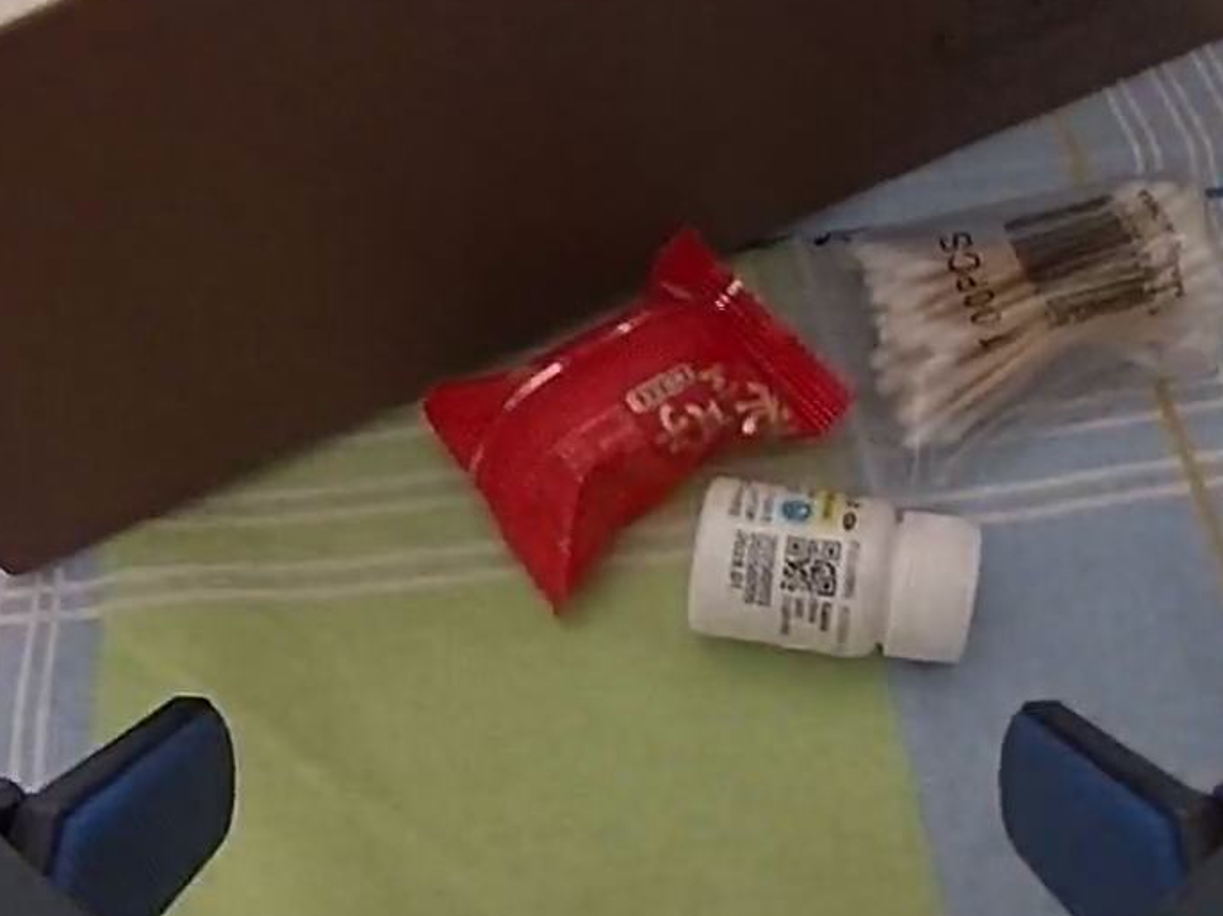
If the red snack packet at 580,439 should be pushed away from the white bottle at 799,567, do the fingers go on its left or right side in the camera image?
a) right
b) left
a
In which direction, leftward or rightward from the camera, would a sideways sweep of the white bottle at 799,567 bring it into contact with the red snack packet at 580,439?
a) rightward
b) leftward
b
